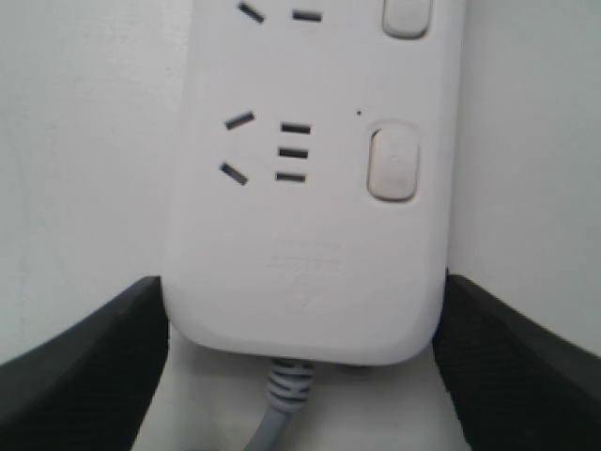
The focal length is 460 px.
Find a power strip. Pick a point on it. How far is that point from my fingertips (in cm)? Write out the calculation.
Where the fingertips would meet: at (305, 328), depth ≈ 12.0 cm
Power strip: at (307, 240), depth ≈ 11.0 cm
Ahead = object depth - fingertip depth = 11.0 - 12.0 = -1.0 cm
Right of the fingertips ≈ 0.0 cm
Down from the fingertips ≈ -2.3 cm
Total distance = √(ahead² + right² + down²) = √((-1.0)² + 0.0² + (-2.3)²) = 2.5 cm
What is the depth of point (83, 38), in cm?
14.6
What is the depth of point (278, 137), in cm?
11.3
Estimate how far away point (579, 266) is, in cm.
14.5
